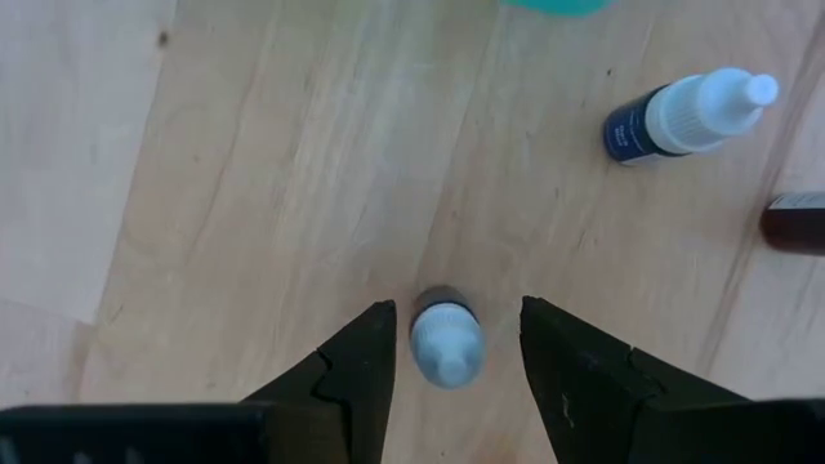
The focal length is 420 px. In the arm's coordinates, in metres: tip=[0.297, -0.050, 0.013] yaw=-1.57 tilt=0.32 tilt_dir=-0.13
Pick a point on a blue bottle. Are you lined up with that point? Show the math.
Blue bottle: at (682, 116)
Going straight down, the gripper lands at: (454, 308)
Gap right in the picture ≈ 0.051 m
Gap up in the picture ≈ 0.046 m
Picture right, in the arm's axes = (cos(yaw), sin(yaw)) = (cos(-1.57), sin(-1.57)) = (0.001, -1.000)
Picture up, in the arm's axes = (-sin(yaw), cos(yaw)) = (1.000, 0.001)
Move = gap right × picture right + gap up × picture up = 0.051 × (0.001, -1.000) + 0.046 × (1.000, 0.001) = (0.046, -0.051) m
New position = tip + move = (0.297, -0.050) + (0.046, -0.051) = (0.343, -0.101) m
Length of the move = √(0.046² + (-0.051)²) = 0.069 m
Lined up (within 0.02 m)? 0.069 ≥ 0.02, so no
